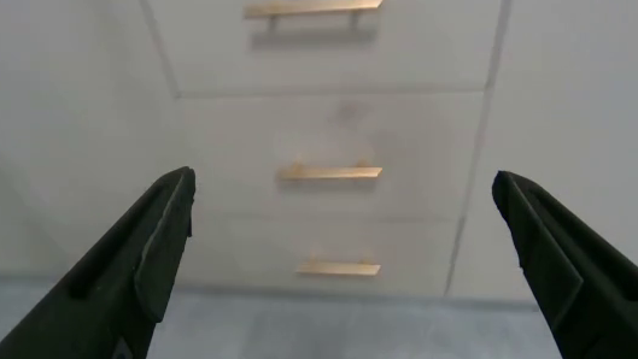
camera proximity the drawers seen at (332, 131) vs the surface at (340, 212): The drawers seen at (332, 131).
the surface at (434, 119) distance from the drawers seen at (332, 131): 14 cm.
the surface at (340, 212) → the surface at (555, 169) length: 32 cm.
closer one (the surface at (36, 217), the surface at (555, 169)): The surface at (555, 169).
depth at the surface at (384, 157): 58 cm.
